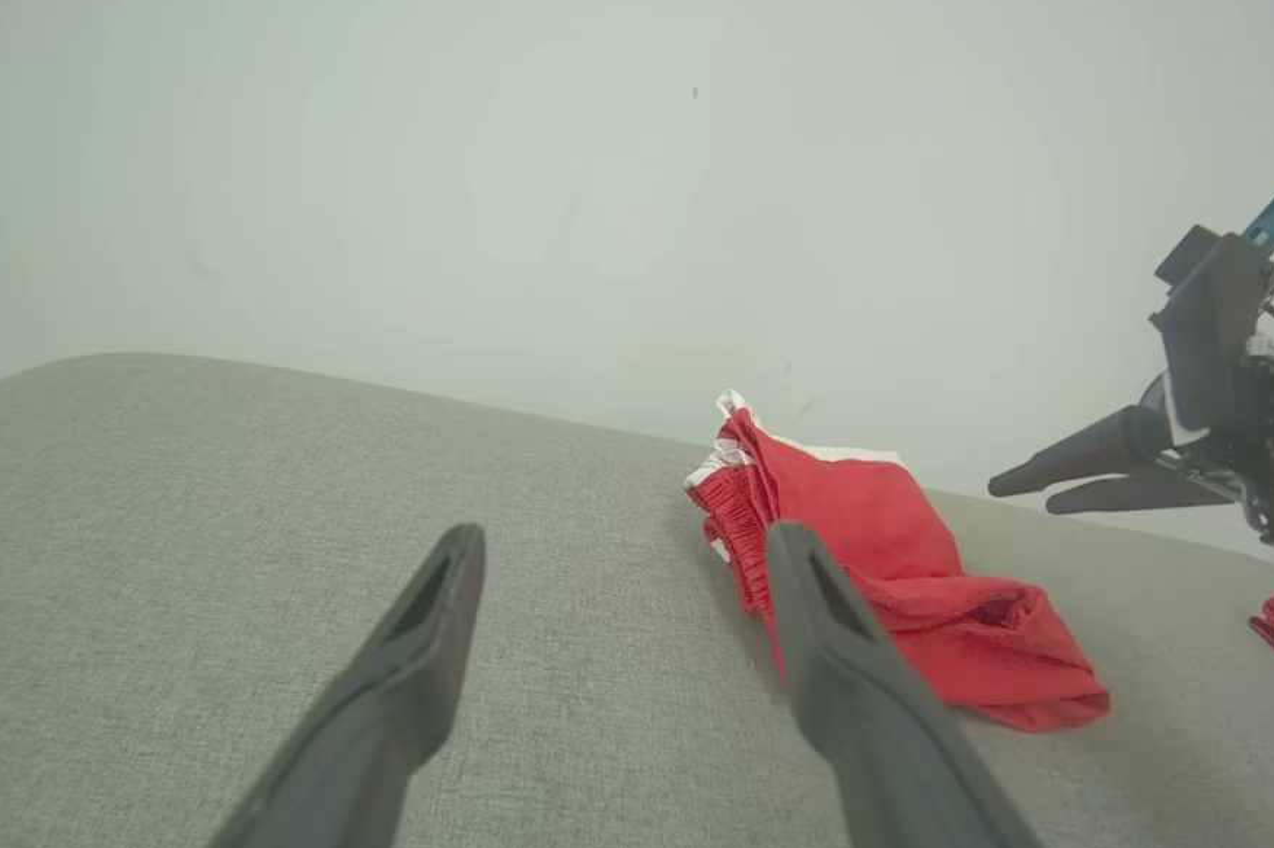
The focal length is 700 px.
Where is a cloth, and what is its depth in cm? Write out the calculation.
Location: (975, 628)
Opposite edges: (687, 480), (1076, 644)
Size in the image = √((1076 - 687)² + (644 - 480)²) = 422 px
True size ≈ 18.6 cm
Distance = focal length × true size / size in the image = 700 × 18.6 / 422 = 30.9 cm
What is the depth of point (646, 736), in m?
0.259
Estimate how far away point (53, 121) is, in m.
0.576
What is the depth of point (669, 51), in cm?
57.3
